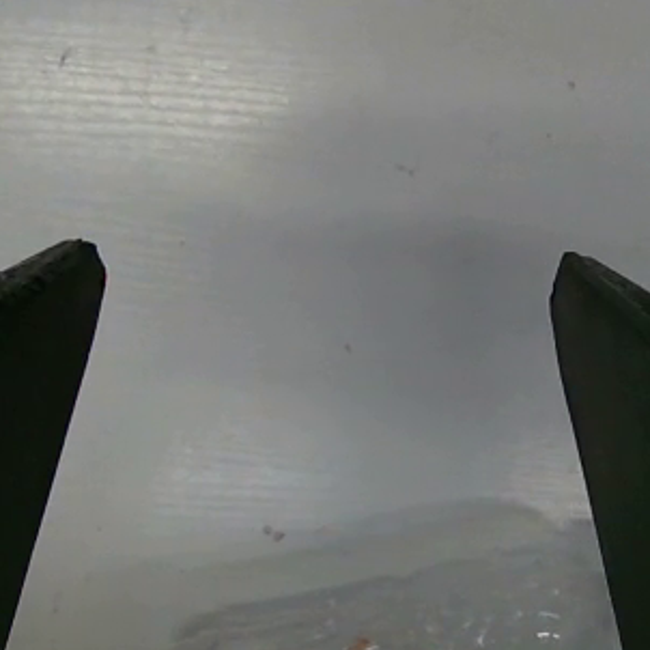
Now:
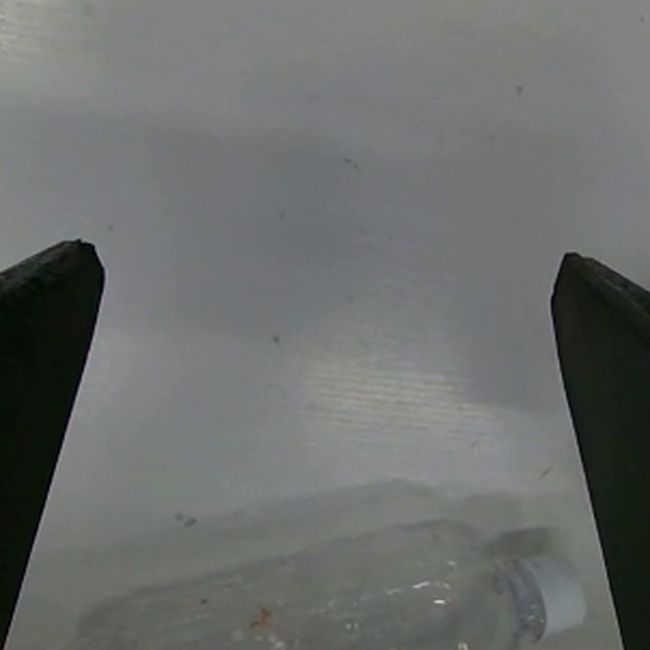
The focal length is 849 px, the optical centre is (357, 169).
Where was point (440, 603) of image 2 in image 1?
[544, 636]
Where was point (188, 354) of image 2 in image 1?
[262, 363]
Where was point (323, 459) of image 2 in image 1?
[407, 473]
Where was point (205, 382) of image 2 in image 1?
[280, 391]
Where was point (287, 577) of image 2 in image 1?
[380, 600]
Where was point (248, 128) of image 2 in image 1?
[301, 141]
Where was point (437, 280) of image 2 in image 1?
[508, 284]
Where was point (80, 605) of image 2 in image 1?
[177, 618]
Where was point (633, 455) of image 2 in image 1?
on the gripper
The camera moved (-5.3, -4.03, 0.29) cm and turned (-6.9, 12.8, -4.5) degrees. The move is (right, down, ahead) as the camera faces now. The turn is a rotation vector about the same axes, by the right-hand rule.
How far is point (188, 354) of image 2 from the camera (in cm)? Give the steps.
In image 1: (262, 363)
Lens distortion: small
With the camera's turn undone = (262, 363) rotated by (6.9, -12.8, 4.5) degrees = (54, 249)
Parallax in x = 54 - 188 = -134 px
Pixels from centre = 54 - 357 = -303 px
Depth = (focal length * move right - pixels from centre * move ahead) / parallax = (849 * (-5.3) - (-303) * 0.29) / (-134) = (-4499.7 - (-87.87)) / (-134) = -4411.83 / (-134) = 32.9 cm
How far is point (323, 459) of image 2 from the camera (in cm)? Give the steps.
In image 1: (407, 473)
Lens distortion: small
With the camera's turn undone = (407, 473) rotated by (6.9, -12.8, 4.5) degrees = (198, 361)
Parallax in x = 198 - 323 = -125 px
Pixels from centre = 198 - 357 = -159 px
Depth = (focal length * move right - pixels from centre * move ahead) / parallax = (849 * (-5.3) - (-159) * 0.29) / (-125) = (-4499.7 - (-46.11)) / (-125) = -4453.59 / (-125) = 35.6 cm
